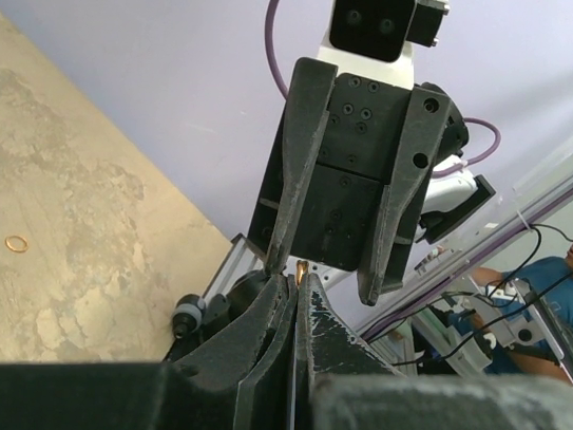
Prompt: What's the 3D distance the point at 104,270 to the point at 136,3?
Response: Roughly 44.7 cm.

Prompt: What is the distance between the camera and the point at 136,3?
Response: I'd estimate 74.5 cm.

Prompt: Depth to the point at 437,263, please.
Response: 81.4 cm from the camera.

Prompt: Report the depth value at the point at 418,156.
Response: The point at 418,156 sits about 21.4 cm away.

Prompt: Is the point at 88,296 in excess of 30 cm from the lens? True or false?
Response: true

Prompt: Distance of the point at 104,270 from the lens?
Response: The point at 104,270 sits about 56.7 cm away.

